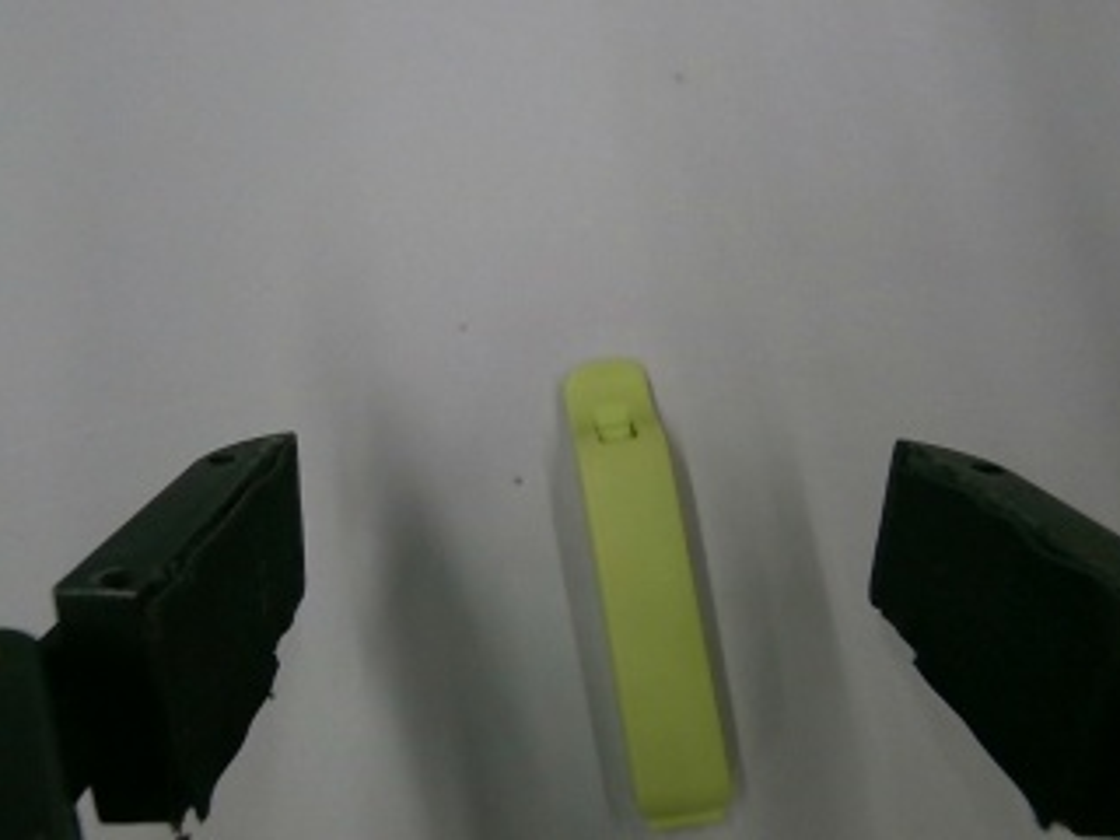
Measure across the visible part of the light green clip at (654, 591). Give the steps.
Actual span ≈ 1.3 cm
Endpoints: (603, 601), (693, 584)
Span in pixels = sqrt((693 - 603)^2 + (601 - 584)^2) = 92 px
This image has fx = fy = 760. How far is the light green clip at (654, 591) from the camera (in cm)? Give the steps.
Depth = focal length * actual span / span in pixels = 760 * 1.3 / 92 = 10.7 cm
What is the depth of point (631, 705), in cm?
10.5
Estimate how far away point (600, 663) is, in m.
0.114
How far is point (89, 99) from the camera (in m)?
0.133
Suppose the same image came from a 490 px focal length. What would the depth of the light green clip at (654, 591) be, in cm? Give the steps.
Depth = focal length * actual span / span in pixels = 490 * 1.3 / 92 = 6.9 cm
